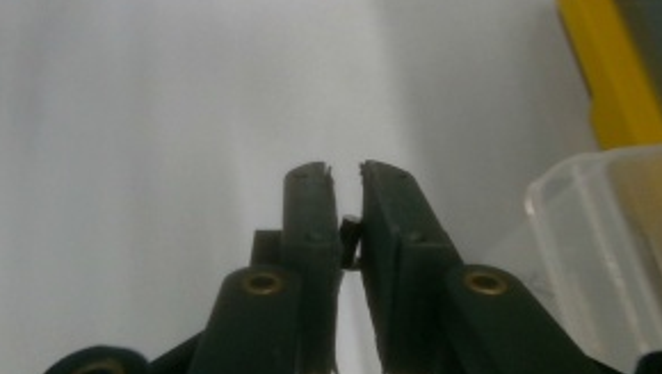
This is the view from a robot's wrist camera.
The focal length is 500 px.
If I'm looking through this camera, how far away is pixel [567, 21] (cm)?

25cm.

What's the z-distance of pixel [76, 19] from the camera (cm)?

23cm.

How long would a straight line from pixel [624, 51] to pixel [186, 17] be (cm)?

21cm.

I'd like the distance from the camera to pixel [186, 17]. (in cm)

24cm.

